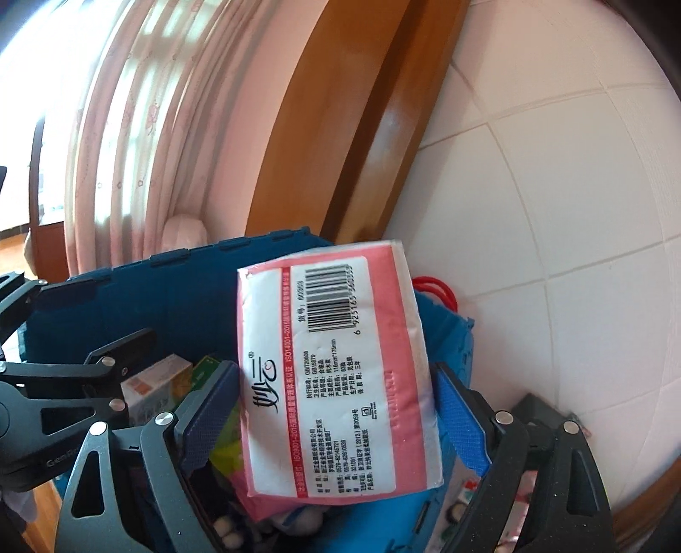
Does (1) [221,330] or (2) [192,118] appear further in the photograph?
(2) [192,118]

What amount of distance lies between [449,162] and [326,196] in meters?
0.34

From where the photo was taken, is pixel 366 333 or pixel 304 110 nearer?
pixel 366 333

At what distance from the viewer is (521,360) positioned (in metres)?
0.56

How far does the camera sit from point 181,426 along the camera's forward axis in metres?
0.06

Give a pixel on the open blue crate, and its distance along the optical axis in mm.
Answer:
(128,293), 228 mm

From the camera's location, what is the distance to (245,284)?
4.68 inches

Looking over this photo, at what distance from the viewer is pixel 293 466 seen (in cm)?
8.9

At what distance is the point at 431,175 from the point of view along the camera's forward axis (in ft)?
2.00

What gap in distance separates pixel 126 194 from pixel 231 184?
19.98 inches

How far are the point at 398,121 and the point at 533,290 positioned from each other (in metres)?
0.53

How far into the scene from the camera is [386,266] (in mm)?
113

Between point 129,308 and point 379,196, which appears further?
point 379,196

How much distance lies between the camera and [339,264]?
115 millimetres

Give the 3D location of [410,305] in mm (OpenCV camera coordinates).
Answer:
(32, 7, 107)

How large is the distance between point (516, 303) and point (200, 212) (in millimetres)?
1403

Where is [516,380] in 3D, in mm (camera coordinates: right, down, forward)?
(507, 254, 575)

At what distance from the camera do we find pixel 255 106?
0.93m
